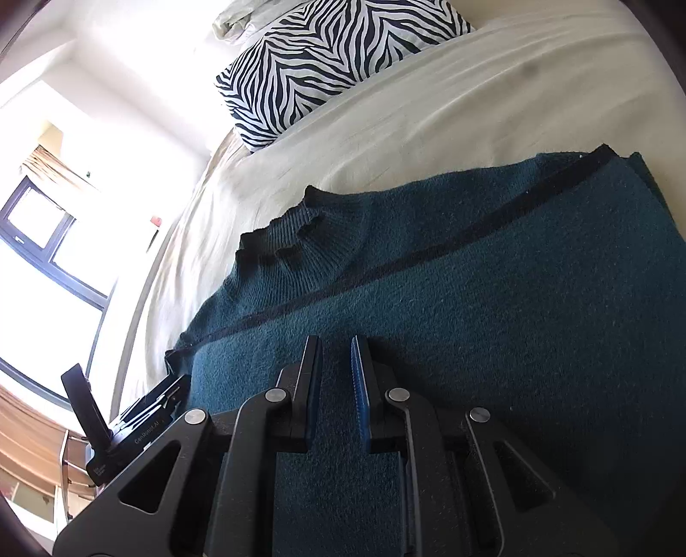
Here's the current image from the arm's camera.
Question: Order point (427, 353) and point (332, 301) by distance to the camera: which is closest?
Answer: Point (427, 353) is the nearer one.

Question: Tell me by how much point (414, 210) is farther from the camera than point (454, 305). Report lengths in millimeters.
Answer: About 44 mm.

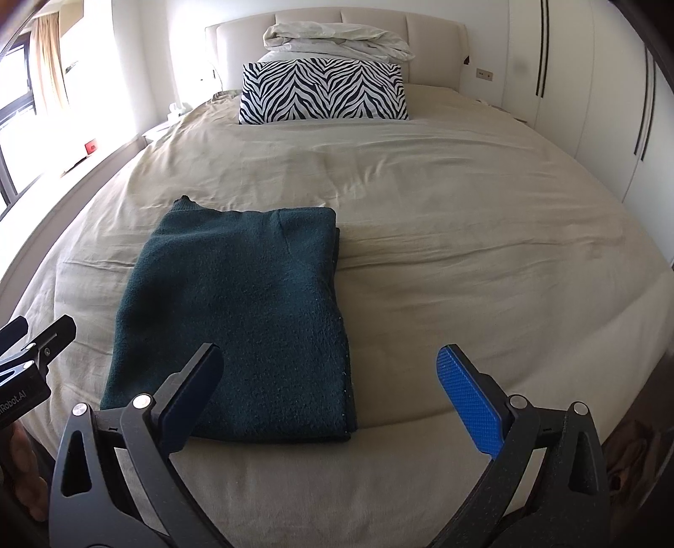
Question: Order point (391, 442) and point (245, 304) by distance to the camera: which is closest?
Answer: Point (391, 442) is the nearer one.

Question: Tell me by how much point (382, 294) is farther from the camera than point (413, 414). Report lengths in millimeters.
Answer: About 84 mm.

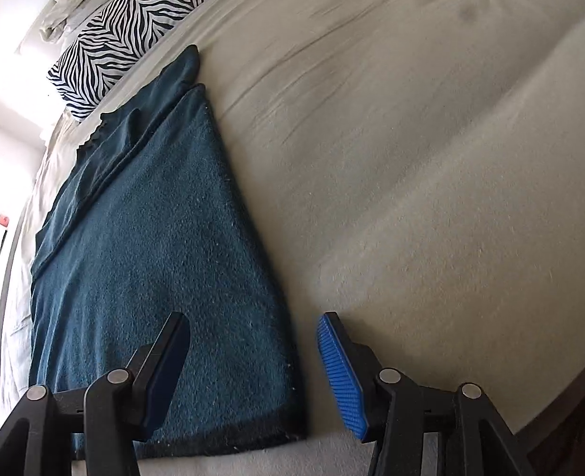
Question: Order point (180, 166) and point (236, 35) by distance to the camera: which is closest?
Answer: Point (180, 166) is the nearer one.

